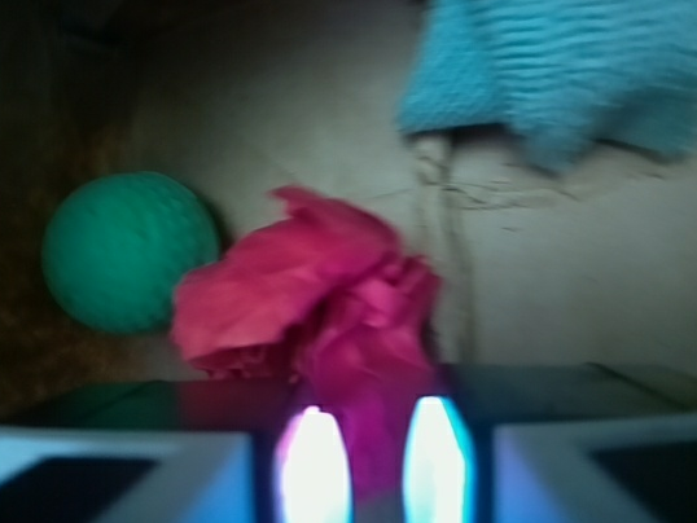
What's farther from the viewpoint: the point at [631, 123] or the point at [108, 93]?
(a) the point at [631, 123] (b) the point at [108, 93]
Answer: b
What's farther from the viewpoint: the point at [625, 245] or the point at [468, 62]?
(a) the point at [625, 245] (b) the point at [468, 62]
Answer: a
What's farther from the viewpoint: the point at [692, 282] or the point at [639, 92]?
(a) the point at [692, 282] (b) the point at [639, 92]
Answer: a
How far does the camera sit from the point at [438, 75]?
(a) 12.9 cm (b) 5.5 cm (c) 8.4 cm (d) 3.6 cm
Answer: c
